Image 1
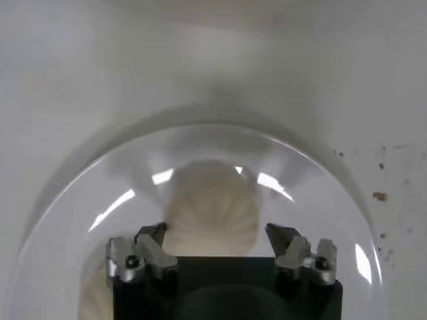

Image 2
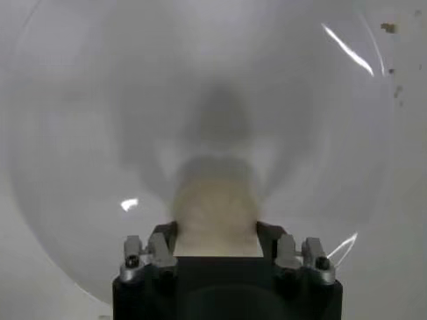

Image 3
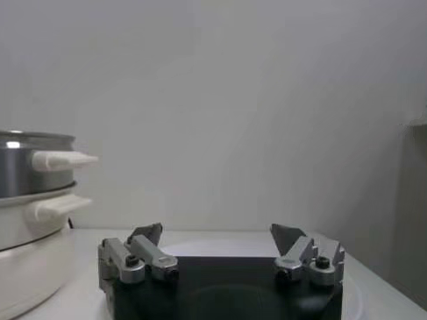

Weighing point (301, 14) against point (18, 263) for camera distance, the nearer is point (18, 263).
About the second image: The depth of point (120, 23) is 224 mm.
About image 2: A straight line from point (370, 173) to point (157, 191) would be 193 mm long.
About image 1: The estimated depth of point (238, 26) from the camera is 259 mm.
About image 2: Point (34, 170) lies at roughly 227 mm from the camera.
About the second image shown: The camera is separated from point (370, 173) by 266 mm.
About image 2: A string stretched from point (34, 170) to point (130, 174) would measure 76 mm.
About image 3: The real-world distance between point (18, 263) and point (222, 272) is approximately 299 mm.
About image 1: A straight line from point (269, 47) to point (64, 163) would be 208 mm long.
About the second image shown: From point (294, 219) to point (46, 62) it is 243 mm.
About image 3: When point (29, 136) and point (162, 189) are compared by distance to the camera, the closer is point (29, 136).
